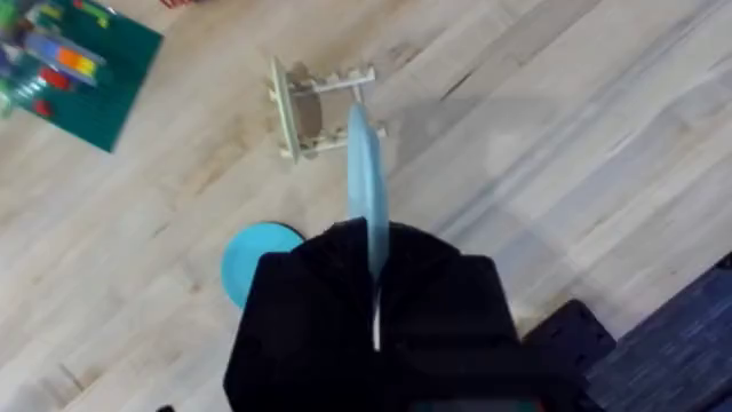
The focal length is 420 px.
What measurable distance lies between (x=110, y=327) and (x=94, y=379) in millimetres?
71

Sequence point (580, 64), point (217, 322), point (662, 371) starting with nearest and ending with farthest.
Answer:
point (580, 64), point (217, 322), point (662, 371)

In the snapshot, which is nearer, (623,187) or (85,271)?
(623,187)

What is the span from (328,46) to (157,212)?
295 millimetres

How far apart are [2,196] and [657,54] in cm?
81.7

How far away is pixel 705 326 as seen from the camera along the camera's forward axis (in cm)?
135.3

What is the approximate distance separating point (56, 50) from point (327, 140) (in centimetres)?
30.4

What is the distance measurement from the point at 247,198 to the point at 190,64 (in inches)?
7.07

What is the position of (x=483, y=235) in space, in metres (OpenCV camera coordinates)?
(0.133, 0.042, 0.496)

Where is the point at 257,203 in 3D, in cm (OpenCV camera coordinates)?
(-13.8, 0.4, 51.3)

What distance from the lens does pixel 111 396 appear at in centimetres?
53.1

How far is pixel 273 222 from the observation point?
509 mm

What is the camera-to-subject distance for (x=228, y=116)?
513 mm

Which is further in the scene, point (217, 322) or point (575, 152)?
point (217, 322)

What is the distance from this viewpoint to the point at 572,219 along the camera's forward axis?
489 mm

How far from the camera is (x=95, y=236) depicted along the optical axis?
0.53 m

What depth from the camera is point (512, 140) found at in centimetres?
49.1

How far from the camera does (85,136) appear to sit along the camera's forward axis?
20.60 inches

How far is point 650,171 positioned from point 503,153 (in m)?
0.17

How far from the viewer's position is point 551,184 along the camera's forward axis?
1.605ft

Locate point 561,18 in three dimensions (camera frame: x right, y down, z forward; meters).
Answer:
(0.220, -0.210, 0.484)

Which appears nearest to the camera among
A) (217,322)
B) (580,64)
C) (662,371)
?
(580,64)
